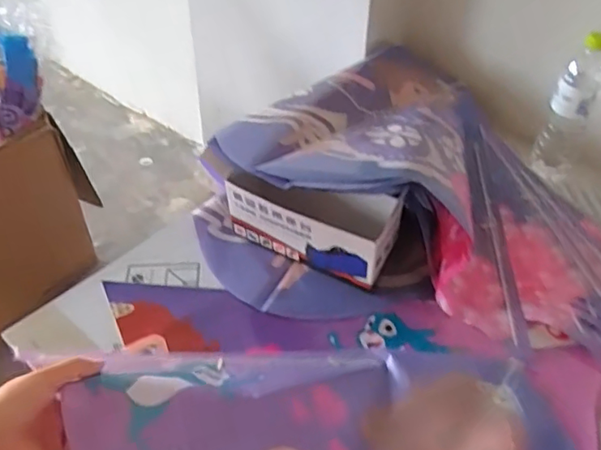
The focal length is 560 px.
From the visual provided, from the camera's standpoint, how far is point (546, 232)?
73.8cm

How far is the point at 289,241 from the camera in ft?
2.333

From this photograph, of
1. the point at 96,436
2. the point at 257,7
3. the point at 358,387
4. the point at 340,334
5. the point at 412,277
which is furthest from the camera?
the point at 257,7

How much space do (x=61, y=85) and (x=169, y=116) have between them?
0.365 m

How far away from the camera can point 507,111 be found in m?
1.022

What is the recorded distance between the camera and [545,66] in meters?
1.011

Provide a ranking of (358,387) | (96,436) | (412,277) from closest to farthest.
(96,436) → (358,387) → (412,277)

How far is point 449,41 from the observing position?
0.994 meters

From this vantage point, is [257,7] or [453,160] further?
[257,7]

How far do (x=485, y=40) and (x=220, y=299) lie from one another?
0.664 metres

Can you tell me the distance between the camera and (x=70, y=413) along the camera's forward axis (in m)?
0.499

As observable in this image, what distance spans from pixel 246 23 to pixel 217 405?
1535 mm

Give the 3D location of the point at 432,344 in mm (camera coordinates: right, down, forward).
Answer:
(157, 141, 658)

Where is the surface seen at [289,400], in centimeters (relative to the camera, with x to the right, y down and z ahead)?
(-1.1, 17.2, 54.8)

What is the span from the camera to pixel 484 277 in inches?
28.29

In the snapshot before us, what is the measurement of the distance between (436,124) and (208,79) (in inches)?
54.31

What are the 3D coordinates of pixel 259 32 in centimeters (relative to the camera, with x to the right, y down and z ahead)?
(-12.8, -61.6, 183.6)

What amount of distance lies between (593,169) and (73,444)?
2.656 ft

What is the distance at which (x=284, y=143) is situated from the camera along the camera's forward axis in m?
0.707

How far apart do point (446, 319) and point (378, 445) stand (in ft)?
0.632

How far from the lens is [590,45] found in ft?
2.445

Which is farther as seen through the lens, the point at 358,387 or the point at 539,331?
the point at 539,331

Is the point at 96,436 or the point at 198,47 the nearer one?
the point at 96,436
